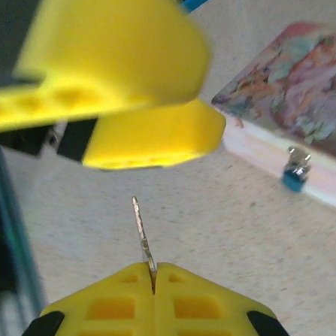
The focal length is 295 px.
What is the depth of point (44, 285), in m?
0.39
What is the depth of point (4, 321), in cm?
38.3
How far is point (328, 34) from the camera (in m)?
0.35
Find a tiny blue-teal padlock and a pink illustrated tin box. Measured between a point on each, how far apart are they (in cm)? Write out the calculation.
Tiny blue-teal padlock: at (295, 173), depth ≈ 30.7 cm
Pink illustrated tin box: at (329, 99), depth ≈ 29.9 cm
Offset in the image plane ≈ 8.2 cm
Depth offset = 30.7 - 29.9 = 0.8 cm
Straight-line distance = √(offset in the image plane² + depth offset²) = √(8.2² + 0.8²) = 8.2 cm
